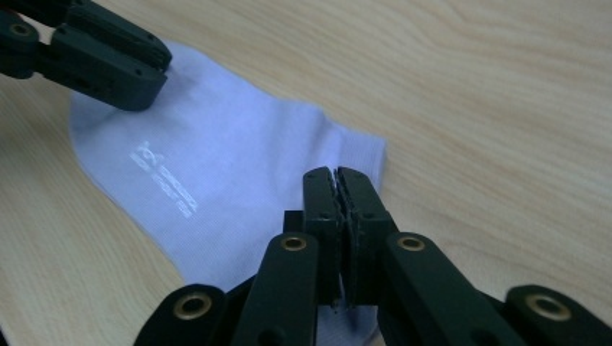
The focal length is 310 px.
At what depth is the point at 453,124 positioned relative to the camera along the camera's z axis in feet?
0.458

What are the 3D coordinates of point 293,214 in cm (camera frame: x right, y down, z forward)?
(-0.3, 1.1, 8.7)

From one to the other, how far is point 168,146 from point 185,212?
4.0 centimetres

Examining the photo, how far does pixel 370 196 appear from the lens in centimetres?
8.5

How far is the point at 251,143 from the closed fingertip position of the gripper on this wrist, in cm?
4.3

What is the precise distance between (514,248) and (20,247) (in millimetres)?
199

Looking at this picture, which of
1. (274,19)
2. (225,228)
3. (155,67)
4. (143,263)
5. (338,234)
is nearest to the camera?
(338,234)

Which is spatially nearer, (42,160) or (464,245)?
(464,245)

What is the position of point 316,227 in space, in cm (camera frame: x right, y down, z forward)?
(0.3, 1.3, 7.6)

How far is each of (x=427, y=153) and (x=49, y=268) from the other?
16.5 cm

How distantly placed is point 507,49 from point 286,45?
0.115 metres

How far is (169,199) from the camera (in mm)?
136

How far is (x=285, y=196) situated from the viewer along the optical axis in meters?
0.108

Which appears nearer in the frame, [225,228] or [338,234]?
[338,234]

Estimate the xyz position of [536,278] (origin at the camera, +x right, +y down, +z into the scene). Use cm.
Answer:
(7.9, 3.6, 10.6)

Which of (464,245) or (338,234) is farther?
(464,245)

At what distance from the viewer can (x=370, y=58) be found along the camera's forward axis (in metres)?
0.165

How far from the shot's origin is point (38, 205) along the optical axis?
144 mm

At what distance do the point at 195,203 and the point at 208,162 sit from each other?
0.091ft

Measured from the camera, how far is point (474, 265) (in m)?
0.110

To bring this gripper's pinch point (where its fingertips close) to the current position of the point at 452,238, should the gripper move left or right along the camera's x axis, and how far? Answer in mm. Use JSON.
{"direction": "right", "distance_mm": 45}

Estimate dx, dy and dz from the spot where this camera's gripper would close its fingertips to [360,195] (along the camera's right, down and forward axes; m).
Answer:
(0.006, 0.000, -0.027)

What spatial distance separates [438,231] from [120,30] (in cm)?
16.0

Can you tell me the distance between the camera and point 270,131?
0.446ft

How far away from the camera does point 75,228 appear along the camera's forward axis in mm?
136

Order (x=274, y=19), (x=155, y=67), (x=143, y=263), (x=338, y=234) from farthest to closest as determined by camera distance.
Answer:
(x=274, y=19) → (x=155, y=67) → (x=143, y=263) → (x=338, y=234)

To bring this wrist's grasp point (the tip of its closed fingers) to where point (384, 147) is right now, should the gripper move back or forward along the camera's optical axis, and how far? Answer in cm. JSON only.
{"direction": "forward", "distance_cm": 2.4}
